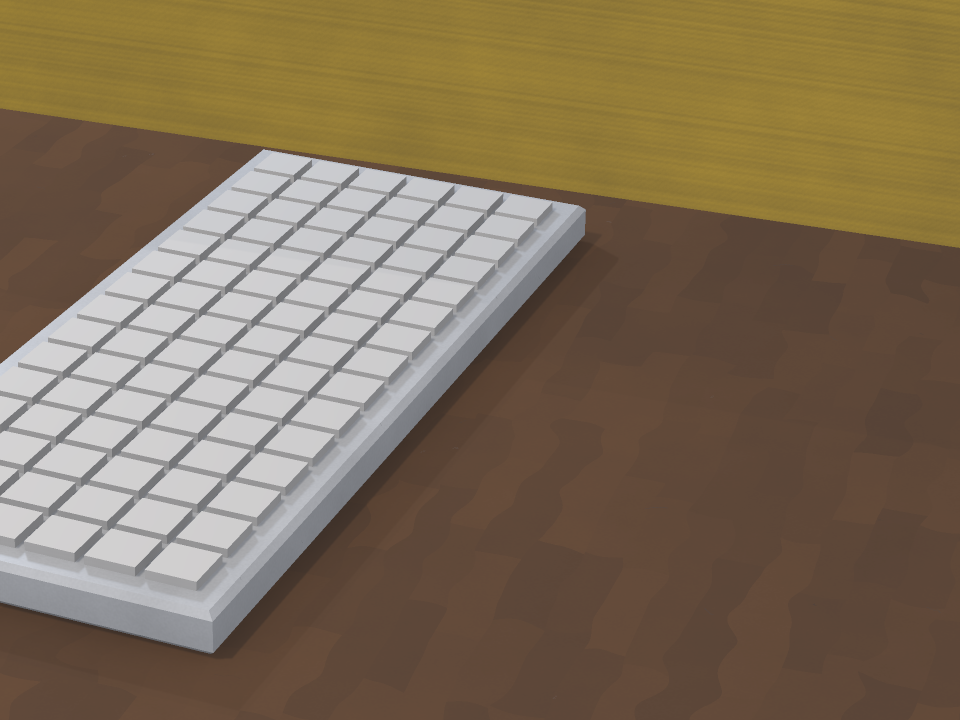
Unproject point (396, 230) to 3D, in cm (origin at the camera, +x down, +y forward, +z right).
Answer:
(-4.5, 96.5, -2.9)

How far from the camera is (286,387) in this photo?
33.81 inches

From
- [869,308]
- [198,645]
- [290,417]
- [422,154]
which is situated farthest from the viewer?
[422,154]

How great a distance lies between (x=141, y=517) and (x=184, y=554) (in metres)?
0.024

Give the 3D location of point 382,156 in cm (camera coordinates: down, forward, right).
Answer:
(-9.9, 133.8, -4.7)

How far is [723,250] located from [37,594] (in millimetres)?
330

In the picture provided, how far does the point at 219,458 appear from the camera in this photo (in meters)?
0.817

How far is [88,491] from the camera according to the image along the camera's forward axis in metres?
0.798

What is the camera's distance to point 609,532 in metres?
0.817

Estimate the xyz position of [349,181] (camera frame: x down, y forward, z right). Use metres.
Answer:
(-0.065, 1.008, -0.048)

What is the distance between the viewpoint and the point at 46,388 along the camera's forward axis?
85.7 centimetres

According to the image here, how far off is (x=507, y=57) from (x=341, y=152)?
4.05 inches

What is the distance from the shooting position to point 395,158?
1.336m

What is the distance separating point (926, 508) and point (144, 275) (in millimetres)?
276

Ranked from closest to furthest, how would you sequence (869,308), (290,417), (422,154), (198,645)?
(198,645)
(290,417)
(869,308)
(422,154)

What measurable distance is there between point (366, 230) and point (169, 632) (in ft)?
0.809

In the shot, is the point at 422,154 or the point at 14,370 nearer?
the point at 14,370

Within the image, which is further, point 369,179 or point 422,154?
point 422,154

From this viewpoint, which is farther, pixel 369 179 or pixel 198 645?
pixel 369 179

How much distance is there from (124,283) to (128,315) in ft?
0.080

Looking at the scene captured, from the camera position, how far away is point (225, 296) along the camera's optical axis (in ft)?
3.003

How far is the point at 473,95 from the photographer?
130.9cm

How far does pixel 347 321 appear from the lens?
901 mm
